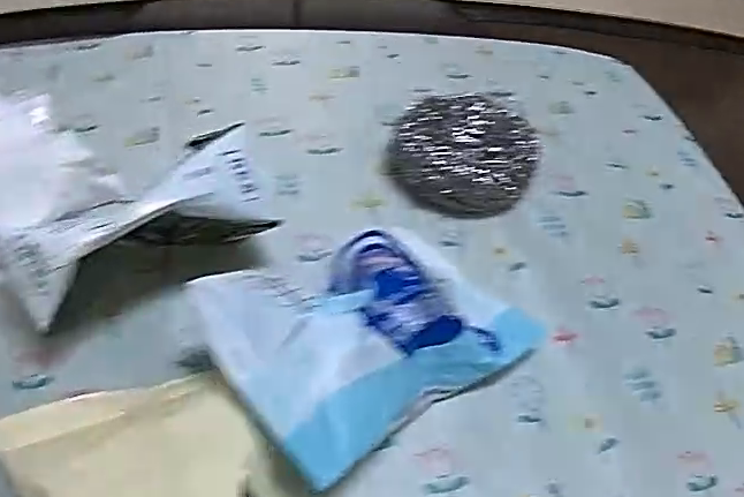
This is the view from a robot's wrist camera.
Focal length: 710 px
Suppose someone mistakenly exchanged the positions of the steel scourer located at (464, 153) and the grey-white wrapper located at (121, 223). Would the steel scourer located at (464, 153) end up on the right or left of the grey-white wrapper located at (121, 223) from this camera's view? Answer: left
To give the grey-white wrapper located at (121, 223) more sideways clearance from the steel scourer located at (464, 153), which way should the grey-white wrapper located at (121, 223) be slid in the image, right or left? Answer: left
